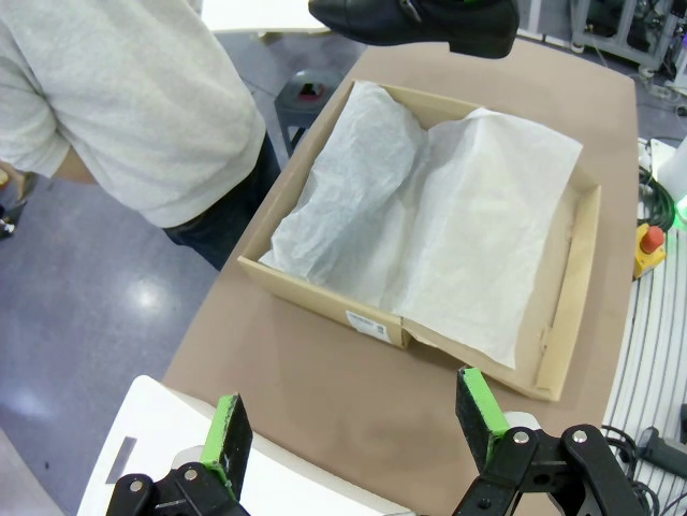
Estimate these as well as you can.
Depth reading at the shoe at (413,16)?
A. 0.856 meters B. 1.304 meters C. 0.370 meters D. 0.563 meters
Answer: C.
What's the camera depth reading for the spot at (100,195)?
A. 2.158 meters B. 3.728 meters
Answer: A.
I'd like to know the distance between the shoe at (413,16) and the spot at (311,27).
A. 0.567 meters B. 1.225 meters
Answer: A.
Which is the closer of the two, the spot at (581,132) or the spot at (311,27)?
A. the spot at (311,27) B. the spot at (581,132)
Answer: B.
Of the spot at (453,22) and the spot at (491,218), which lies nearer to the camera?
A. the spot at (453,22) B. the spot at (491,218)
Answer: A.
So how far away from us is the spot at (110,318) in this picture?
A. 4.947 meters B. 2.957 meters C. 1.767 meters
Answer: C.
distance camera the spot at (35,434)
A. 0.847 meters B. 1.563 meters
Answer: B.
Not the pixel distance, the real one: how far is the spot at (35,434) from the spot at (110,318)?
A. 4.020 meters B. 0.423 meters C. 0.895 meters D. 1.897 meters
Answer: C.
